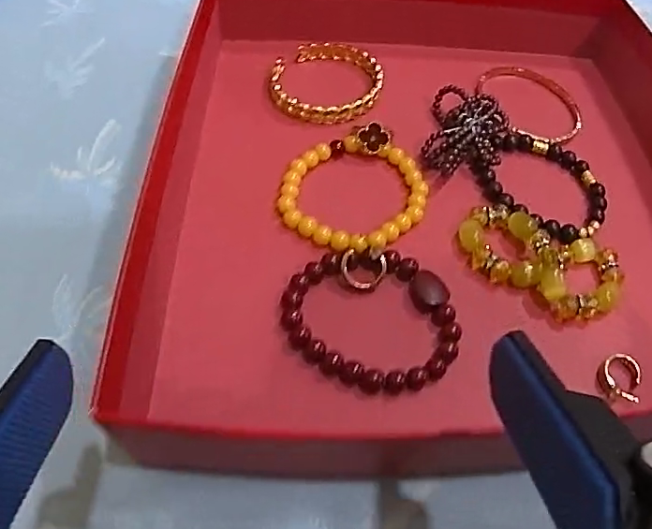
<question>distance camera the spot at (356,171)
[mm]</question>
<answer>About 254 millimeters</answer>
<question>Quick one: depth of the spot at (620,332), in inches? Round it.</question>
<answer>About 8 inches</answer>
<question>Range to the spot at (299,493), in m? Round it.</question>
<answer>About 0.18 meters</answer>
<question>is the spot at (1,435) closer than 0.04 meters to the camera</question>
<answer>No</answer>
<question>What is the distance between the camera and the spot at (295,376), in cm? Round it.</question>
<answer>About 20 centimeters</answer>
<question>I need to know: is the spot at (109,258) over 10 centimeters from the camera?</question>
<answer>Yes</answer>
